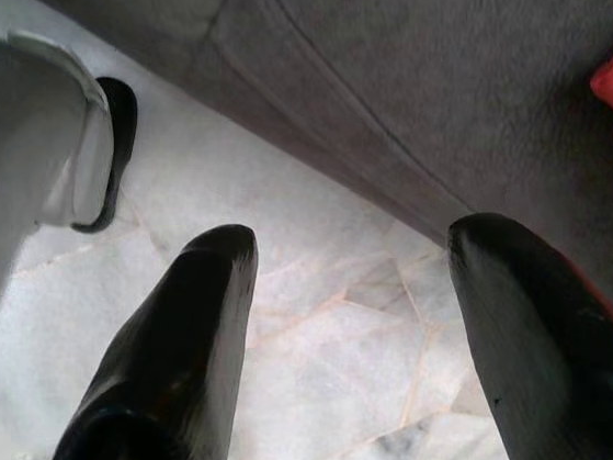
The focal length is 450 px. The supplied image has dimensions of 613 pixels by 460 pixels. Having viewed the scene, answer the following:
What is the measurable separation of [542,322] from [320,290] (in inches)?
24.69

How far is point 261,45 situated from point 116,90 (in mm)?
380

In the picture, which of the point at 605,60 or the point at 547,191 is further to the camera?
the point at 547,191

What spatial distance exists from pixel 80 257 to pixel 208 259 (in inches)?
23.37

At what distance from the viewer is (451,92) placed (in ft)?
0.739

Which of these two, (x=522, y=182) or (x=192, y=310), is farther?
(x=522, y=182)

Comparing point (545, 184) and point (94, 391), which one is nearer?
point (94, 391)

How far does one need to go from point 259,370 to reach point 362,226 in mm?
284

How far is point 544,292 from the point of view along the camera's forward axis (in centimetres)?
6.7

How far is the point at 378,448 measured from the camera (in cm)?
79.0

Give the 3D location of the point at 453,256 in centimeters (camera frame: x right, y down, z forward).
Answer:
(3.3, 0.6, 9.9)

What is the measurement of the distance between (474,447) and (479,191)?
0.750 m

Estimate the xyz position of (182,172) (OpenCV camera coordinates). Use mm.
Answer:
(-165, -77, 584)

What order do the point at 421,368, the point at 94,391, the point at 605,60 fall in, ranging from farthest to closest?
the point at 421,368, the point at 605,60, the point at 94,391

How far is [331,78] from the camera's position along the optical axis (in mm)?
234

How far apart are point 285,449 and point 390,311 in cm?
30.1

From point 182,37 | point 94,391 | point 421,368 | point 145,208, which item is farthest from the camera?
point 421,368

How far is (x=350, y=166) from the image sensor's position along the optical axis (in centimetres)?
29.6

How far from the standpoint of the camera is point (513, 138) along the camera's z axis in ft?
0.793

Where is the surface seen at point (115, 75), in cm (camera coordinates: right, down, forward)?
(-23.3, -18.9, 53.1)

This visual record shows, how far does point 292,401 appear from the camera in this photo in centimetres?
74.2

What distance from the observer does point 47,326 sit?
60.9 cm

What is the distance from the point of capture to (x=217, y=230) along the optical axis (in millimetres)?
89
